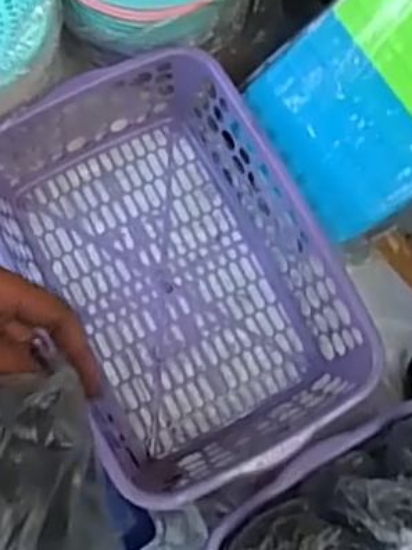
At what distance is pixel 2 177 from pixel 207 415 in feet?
1.23

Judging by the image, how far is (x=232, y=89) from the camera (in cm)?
91.1

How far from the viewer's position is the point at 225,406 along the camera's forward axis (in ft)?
3.21

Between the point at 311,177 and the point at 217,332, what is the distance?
218 millimetres

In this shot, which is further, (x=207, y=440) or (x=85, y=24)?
(x=207, y=440)

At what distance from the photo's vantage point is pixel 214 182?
101.6 centimetres

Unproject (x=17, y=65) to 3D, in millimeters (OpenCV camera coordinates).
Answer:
(-187, -207, 784)

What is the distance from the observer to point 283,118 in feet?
3.03

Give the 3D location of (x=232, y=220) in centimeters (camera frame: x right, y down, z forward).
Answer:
(3.2, -6.9, 101.4)

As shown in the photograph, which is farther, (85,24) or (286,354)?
(286,354)

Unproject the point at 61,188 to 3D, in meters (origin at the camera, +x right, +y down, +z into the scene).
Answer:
(-0.180, -0.108, 0.997)

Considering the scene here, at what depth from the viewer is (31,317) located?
422 mm

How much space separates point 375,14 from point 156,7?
226 mm

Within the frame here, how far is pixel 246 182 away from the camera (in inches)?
39.65

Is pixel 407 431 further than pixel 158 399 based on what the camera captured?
No

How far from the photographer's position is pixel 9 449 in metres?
0.36

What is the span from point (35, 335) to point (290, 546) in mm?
401

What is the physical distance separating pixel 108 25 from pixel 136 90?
143mm

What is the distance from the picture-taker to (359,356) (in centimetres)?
87.8

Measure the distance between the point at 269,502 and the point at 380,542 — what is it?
12.2cm

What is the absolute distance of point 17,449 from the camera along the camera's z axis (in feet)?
1.19
